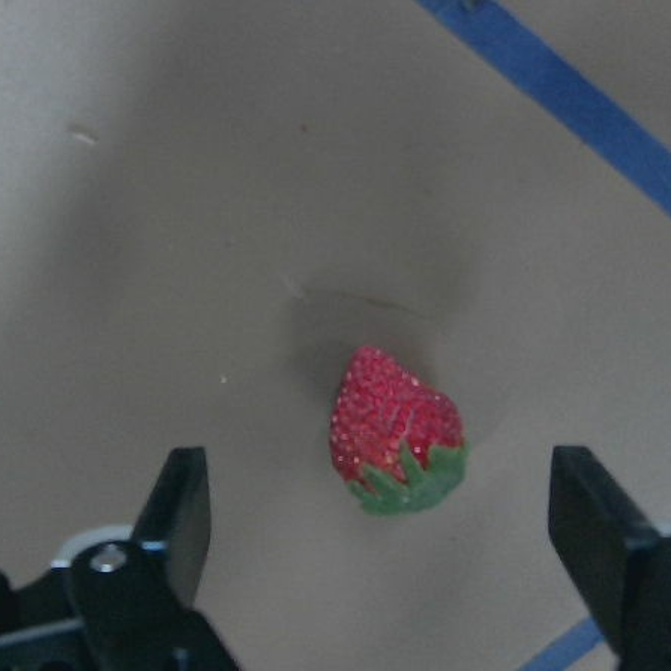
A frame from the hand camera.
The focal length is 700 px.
the small red green-capped strawberry located at (394,433) span across: 3.4 cm
the small red green-capped strawberry located at (394,433) camera distance: 16.0 cm
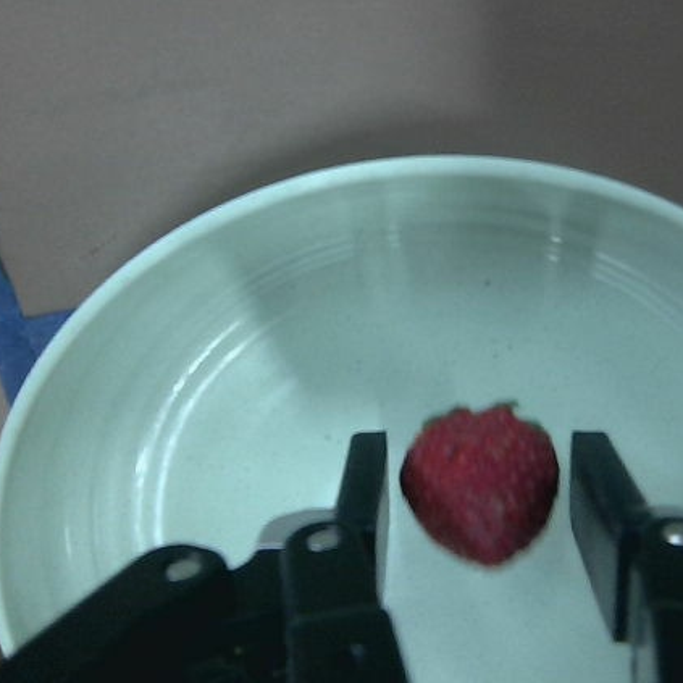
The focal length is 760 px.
the strawberry located at (480,481) span across: 3.0 cm
the strawberry located at (480,481) camera distance: 14.3 cm
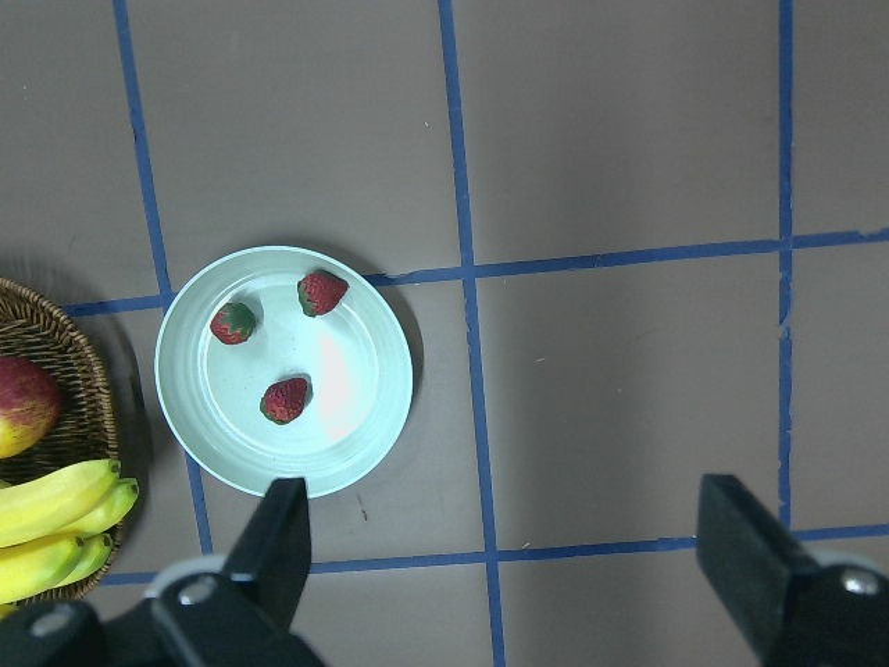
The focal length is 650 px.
the strawberries located at (235,323) span across: 3.1 cm
the strawberries located at (235,323) camera distance: 47.8 cm
